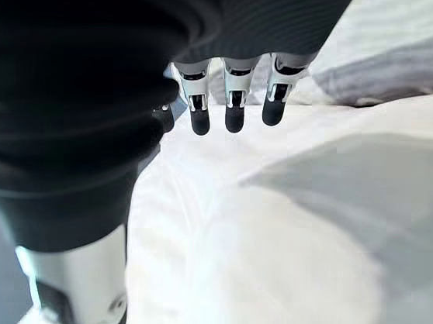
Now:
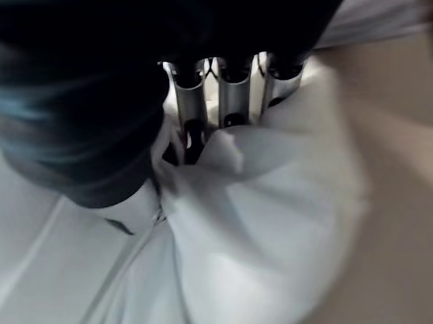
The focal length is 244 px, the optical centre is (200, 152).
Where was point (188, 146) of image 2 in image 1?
out of view
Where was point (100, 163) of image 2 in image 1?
on the gripper
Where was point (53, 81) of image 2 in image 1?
on the gripper
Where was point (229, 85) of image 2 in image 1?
moved
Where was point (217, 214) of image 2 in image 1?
out of view
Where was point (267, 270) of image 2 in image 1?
out of view
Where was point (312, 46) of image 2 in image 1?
on the gripper
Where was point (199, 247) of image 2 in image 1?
out of view
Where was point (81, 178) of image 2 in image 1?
on the gripper
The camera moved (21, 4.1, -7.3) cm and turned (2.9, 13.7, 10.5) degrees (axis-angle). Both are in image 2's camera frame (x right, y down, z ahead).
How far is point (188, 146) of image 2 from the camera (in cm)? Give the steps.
Match in image 1: out of view, so can't triangulate
Depth by eye ≈ 15.2 cm
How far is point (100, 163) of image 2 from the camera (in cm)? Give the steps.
Match in image 1: it moves with the camera, so can't triangulate
Depth by eye ≈ 7.9 cm
